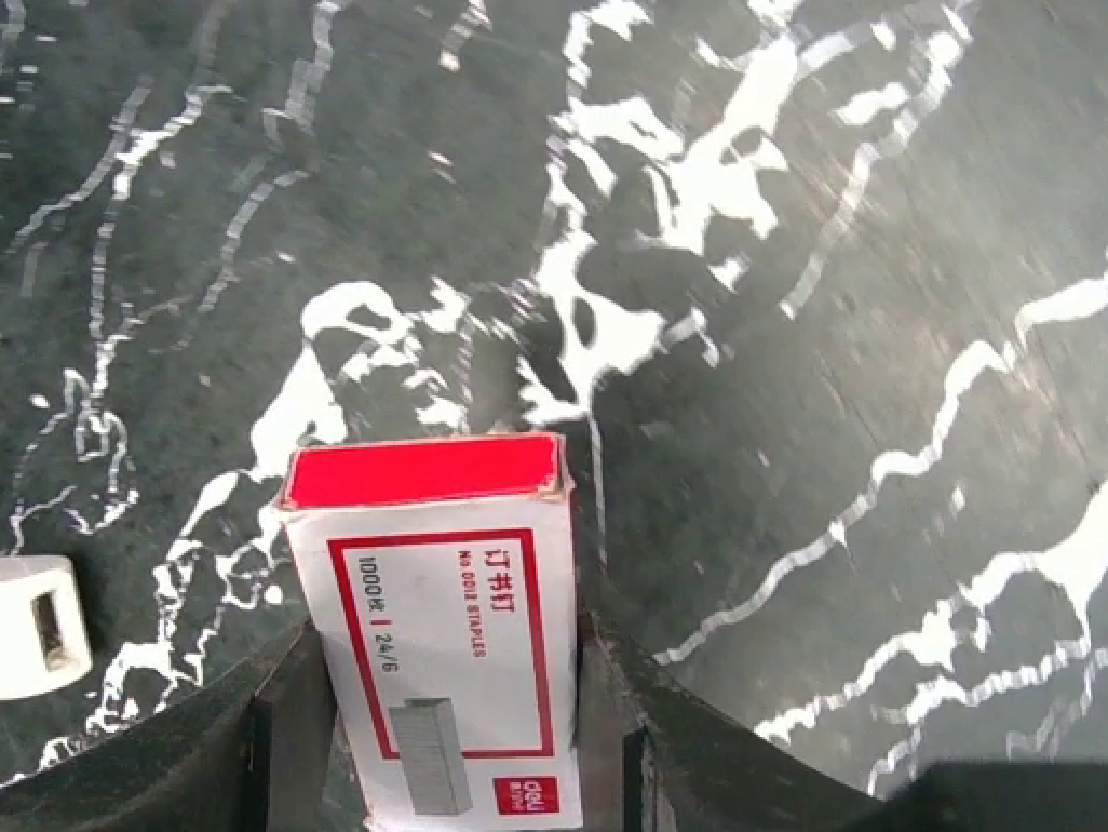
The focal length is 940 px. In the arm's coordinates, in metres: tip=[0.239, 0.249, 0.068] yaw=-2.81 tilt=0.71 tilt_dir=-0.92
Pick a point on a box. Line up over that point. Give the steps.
Box: pixel (433, 541)
Going straight down, the gripper lands at: (451, 634)
Gap right in the picture ≈ 0.006 m
Gap up in the picture ≈ 0.021 m
Picture right, in the arm's axes = (cos(yaw), sin(yaw)) = (cos(-2.81), sin(-2.81)) = (-0.946, -0.326)
Picture up, in the arm's axes = (-sin(yaw), cos(yaw)) = (0.326, -0.946)
Move = gap right × picture right + gap up × picture up = 0.006 × (-0.946, -0.326) + 0.021 × (0.326, -0.946) = (0.001, -0.022) m
New position = tip + move = (0.239, 0.249) + (0.001, -0.022) = (0.240, 0.227) m
Distance to move = √(0.001² + (-0.022)²) = 0.022 m
Already lined up (within 0.02 m)? 0.022 ≥ 0.02, so no
